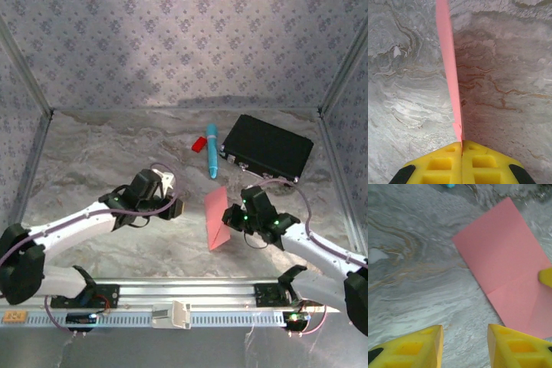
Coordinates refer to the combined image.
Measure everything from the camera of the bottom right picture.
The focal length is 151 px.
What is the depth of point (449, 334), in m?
0.200
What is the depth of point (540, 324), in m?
0.219
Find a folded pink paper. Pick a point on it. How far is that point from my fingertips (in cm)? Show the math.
Where the fingertips would meet: at (464, 332), depth ≈ 9.3 cm
Folded pink paper: at (510, 260), depth ≈ 21.4 cm
Forward = object depth - fingertip depth = 21.4 - 9.3 = 12.1 cm
Right of the fingertips ≈ 6.7 cm
Down from the fingertips ≈ -5.7 cm
Total distance = sqrt(forward^2 + right^2 + down^2) = sqrt(12.1^2 + 6.7^2 + (-5.7)^2) = 15.0 cm
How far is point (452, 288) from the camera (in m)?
0.214
